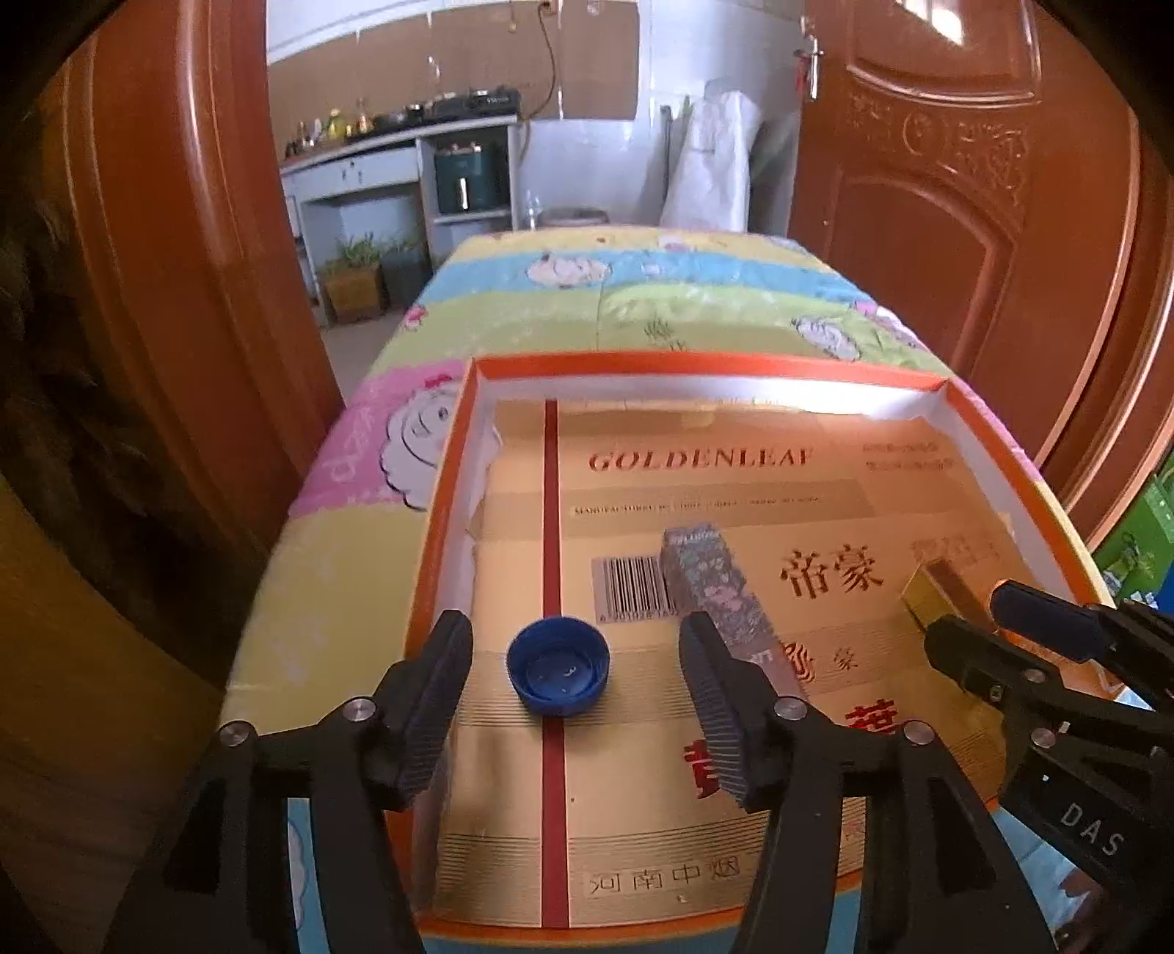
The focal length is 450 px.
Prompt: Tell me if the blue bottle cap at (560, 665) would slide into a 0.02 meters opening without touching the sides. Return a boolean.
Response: False

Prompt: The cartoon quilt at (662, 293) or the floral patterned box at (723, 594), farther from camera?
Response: The farther one is the cartoon quilt.

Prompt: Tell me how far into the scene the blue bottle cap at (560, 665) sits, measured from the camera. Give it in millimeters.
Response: It's about 134 millimeters away.

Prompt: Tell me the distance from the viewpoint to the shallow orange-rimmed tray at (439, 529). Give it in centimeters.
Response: About 14.9 centimeters from the camera.

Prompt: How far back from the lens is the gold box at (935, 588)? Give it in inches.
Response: The gold box at (935, 588) sits about 5.1 inches away.

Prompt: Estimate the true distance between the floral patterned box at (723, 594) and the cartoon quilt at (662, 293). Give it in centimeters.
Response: Somewhere around 30.8 centimeters.

